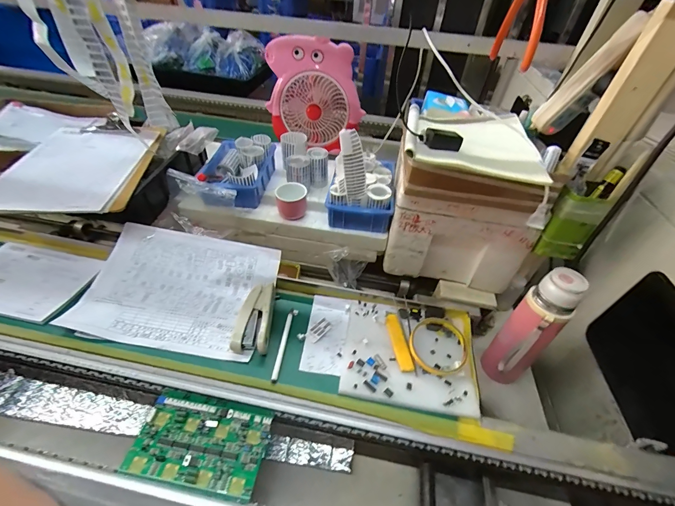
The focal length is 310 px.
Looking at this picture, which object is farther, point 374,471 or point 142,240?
point 142,240

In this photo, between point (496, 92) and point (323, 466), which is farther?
point (496, 92)

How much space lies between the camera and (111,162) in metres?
0.658

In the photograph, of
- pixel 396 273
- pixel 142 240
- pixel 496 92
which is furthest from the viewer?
pixel 496 92

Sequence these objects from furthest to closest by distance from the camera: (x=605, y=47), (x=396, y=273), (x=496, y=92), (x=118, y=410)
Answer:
(x=496, y=92) > (x=396, y=273) > (x=118, y=410) > (x=605, y=47)

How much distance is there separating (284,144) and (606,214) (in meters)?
0.653

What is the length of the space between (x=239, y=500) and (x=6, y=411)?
0.429 metres

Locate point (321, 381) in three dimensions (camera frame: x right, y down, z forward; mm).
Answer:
(-22, 181, 431)

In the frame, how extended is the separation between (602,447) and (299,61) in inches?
36.64

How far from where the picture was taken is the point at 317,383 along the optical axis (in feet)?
1.408

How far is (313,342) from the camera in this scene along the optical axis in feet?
1.559

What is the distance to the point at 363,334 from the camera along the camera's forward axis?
48.5 cm

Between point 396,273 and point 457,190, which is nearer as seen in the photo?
point 457,190

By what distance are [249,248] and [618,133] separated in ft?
1.980

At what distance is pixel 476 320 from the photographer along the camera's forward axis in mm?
613

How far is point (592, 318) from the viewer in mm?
588

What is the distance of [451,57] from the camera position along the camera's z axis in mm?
1153

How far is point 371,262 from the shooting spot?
658mm

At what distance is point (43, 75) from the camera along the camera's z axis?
1.407m

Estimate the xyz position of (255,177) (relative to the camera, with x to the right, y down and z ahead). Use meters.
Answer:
(-0.169, -0.155, 0.629)

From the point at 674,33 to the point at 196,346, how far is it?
73.9cm

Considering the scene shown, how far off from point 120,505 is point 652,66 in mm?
810

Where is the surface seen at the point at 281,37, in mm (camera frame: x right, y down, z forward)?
(-136, -528, 750)
